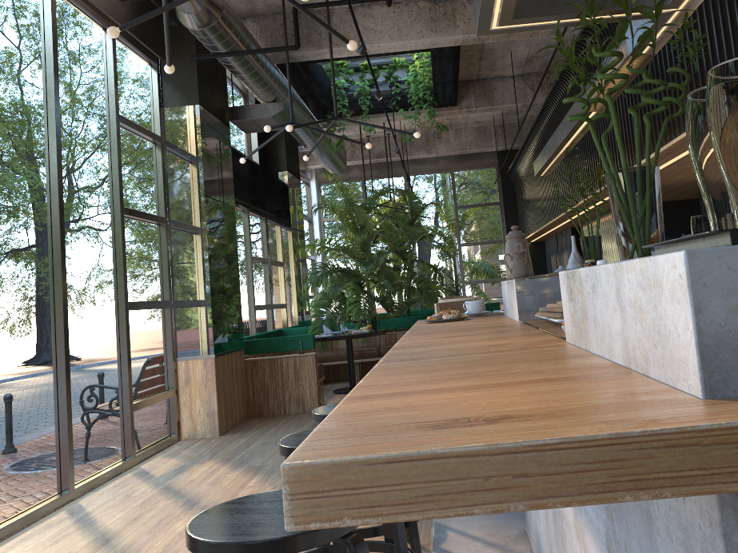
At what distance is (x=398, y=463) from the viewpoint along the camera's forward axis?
613 mm

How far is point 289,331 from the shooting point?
11.0m

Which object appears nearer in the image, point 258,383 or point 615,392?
point 615,392

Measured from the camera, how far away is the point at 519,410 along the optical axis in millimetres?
752

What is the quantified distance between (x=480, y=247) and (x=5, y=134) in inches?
446

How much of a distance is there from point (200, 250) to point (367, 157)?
7775 mm

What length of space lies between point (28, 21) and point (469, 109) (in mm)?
7125

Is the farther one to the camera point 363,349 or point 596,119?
point 363,349

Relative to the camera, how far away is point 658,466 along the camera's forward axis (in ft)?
1.94

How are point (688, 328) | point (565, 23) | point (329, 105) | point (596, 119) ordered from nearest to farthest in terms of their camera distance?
point (688, 328) < point (596, 119) < point (565, 23) < point (329, 105)

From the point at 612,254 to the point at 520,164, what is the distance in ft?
14.4

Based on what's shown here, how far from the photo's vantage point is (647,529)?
99 cm

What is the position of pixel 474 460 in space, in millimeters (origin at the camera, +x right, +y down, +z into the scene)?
(90, 154, 606)

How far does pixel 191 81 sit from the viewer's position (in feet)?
23.6

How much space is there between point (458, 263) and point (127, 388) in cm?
983

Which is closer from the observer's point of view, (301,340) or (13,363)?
(13,363)

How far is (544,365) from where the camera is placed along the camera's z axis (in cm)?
112

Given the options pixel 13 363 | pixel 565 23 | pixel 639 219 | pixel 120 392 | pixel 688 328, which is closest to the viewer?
pixel 688 328

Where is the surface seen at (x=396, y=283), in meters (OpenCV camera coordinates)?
(0.44, 0.10, 10.99)

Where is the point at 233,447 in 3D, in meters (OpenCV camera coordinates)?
(-1.17, 1.48, 6.47)

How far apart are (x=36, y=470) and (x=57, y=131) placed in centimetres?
232

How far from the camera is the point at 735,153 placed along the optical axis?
749 millimetres

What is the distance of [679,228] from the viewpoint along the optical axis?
847 cm
